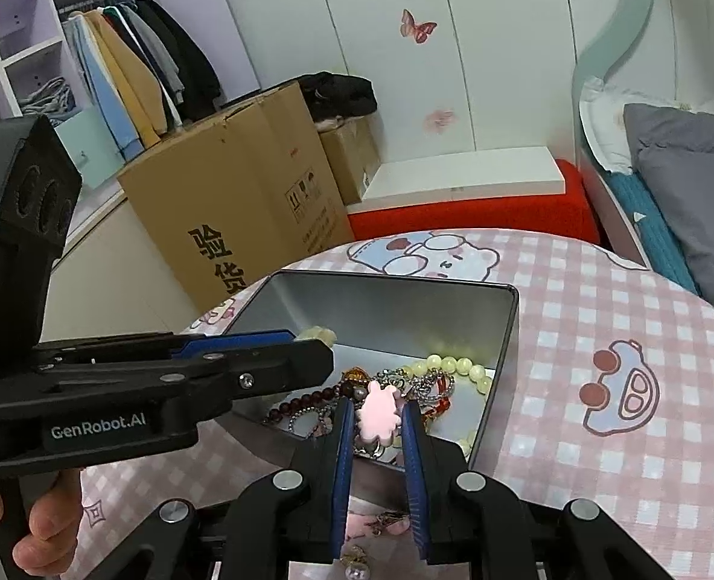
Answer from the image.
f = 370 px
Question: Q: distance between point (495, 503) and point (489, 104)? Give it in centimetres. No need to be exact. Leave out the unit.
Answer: 132

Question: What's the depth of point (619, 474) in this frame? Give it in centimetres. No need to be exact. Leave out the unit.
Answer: 13

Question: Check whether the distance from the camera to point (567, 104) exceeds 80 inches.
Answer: Nope

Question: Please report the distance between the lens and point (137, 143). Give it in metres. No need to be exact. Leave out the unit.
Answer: 0.91

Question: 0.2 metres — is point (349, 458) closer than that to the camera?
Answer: Yep

